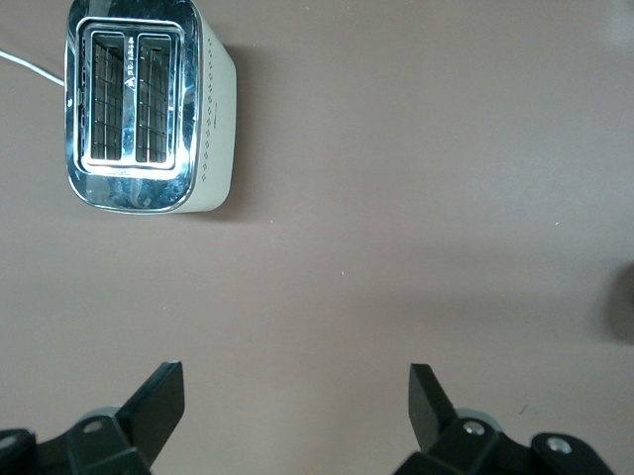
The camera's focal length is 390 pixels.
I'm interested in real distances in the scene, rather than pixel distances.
distance pixel (141, 402) to pixel (207, 397):
567 millimeters
closest between pixel (141, 402) and pixel (382, 294):
Pixel (141, 402)
pixel (170, 245) z distance from camera:
614 millimeters
direct distance pixel (382, 294)–pixel (170, 245):
347 millimeters
